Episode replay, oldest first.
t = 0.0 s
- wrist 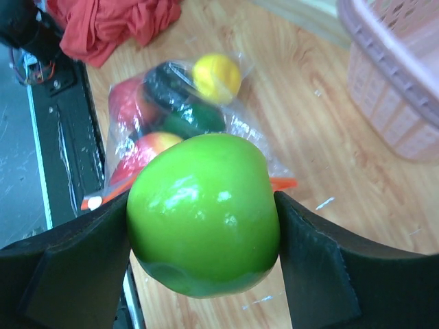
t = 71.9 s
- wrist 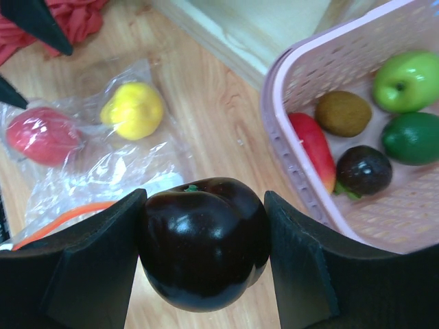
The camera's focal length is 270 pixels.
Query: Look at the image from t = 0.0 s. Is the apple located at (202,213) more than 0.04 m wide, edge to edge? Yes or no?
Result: Yes.
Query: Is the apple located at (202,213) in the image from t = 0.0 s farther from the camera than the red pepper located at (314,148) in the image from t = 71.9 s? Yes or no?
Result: No.
